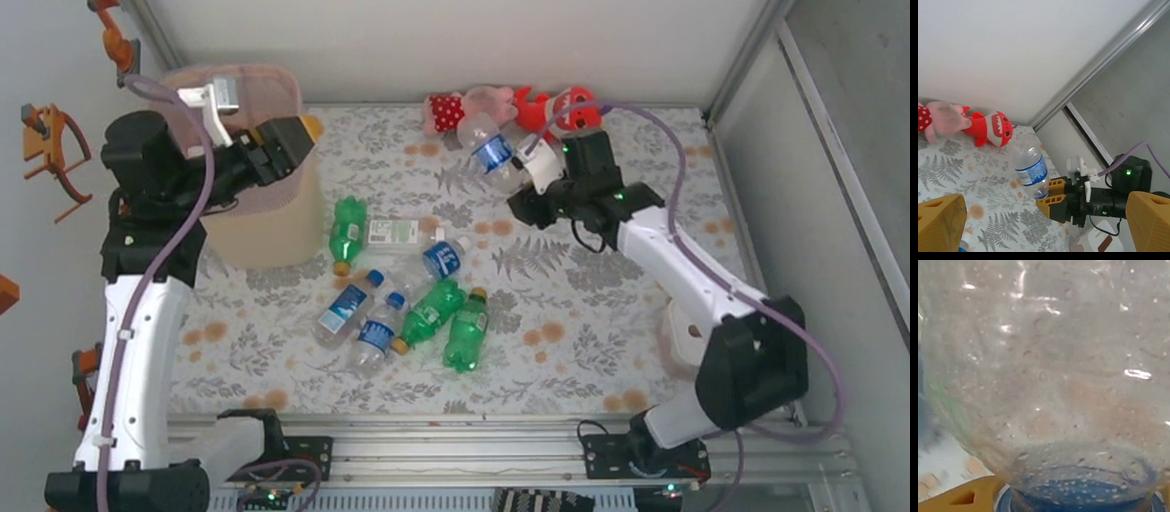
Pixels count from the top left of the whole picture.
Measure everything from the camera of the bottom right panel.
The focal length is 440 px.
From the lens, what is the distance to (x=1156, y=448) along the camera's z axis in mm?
59

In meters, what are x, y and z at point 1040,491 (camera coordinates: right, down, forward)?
(0.000, 0.015, 0.065)

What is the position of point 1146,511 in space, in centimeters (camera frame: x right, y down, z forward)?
(1.6, 1.9, 6.9)

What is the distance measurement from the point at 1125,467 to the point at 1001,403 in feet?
0.062

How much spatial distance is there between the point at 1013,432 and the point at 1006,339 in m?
0.014

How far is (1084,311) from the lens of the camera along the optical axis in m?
0.050

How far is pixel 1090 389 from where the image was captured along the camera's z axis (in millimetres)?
55

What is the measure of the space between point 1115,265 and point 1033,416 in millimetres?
23

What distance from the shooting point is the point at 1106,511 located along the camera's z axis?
64mm

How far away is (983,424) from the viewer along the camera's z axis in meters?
0.063

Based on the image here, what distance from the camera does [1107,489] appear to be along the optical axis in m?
0.061

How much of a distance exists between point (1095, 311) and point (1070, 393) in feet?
0.038

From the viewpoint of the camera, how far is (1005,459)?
0.065 m

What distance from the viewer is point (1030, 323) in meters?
0.053

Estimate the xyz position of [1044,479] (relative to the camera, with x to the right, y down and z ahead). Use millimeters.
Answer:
(0, 13, 63)

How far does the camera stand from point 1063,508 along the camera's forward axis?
65 millimetres
